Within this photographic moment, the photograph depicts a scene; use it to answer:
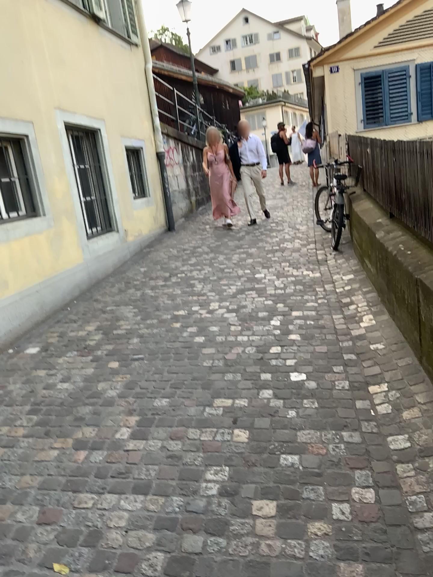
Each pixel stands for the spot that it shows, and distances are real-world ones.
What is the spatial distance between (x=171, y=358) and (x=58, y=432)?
39.1 inches

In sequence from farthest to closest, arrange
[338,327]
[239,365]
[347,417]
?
1. [338,327]
2. [239,365]
3. [347,417]

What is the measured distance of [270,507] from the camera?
1.99 m

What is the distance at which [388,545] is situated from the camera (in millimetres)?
1760

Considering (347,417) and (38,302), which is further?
(38,302)

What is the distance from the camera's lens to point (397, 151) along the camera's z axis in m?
3.34

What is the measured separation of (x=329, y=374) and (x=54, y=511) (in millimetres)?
1716

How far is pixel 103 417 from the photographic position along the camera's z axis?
9.07 feet

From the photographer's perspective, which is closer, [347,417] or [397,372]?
[347,417]

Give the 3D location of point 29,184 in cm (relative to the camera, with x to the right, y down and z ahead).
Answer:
(-188, -102, 483)

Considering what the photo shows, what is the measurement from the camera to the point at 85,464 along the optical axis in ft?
7.75

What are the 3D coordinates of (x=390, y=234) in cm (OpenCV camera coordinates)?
(127, -39, 355)

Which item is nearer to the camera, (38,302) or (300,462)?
(300,462)

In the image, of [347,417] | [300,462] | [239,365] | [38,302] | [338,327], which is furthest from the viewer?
[38,302]

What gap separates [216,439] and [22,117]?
3992mm

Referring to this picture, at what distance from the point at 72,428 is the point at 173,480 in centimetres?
78

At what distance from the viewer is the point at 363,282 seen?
452cm

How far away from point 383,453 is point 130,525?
3.82 feet

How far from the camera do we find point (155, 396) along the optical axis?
2934 millimetres

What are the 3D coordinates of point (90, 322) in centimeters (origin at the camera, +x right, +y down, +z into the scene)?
(-114, 32, 431)

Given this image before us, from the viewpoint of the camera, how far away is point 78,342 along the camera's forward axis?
3.87 meters

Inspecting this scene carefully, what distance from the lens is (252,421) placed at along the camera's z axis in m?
2.59

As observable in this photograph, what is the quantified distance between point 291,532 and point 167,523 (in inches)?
19.6
